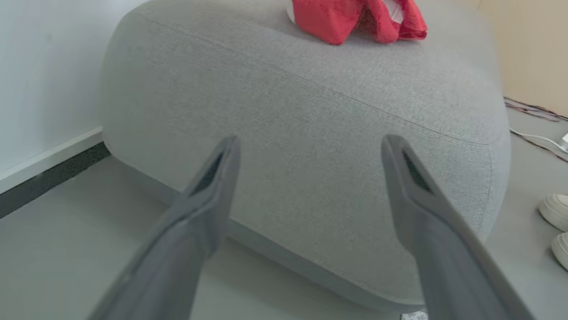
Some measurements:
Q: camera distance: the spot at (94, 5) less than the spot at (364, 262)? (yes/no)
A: no
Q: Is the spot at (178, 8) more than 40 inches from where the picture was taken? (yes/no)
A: no
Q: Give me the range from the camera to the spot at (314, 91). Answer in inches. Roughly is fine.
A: 16
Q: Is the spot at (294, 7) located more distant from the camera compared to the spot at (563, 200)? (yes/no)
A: no
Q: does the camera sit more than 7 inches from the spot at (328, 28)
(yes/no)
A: yes
